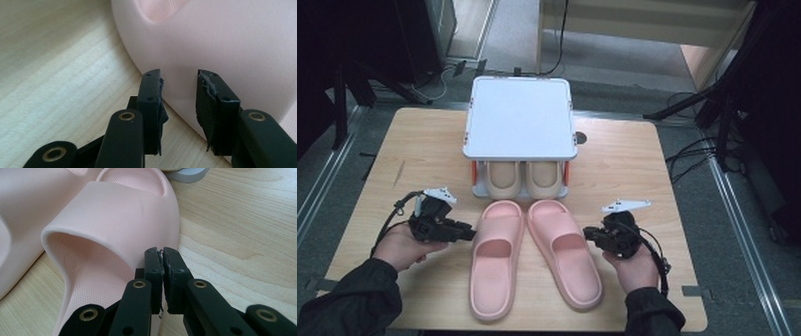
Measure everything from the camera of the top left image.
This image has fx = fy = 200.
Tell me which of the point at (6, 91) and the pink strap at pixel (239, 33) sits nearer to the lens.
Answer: pink strap at pixel (239, 33)
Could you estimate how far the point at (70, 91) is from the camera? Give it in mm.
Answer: 128
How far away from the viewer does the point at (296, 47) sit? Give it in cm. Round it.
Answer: 8
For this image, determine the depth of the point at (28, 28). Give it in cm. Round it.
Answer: 13
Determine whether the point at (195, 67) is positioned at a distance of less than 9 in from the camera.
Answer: yes
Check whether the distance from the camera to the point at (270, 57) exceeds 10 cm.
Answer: no
